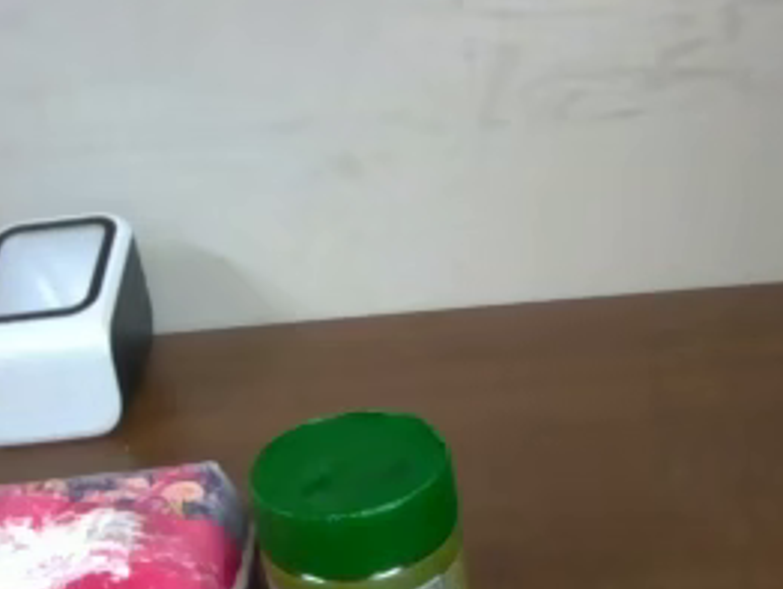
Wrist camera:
Quick check: width of the green cap? Reply in plain English.
Close to 2.5 inches.
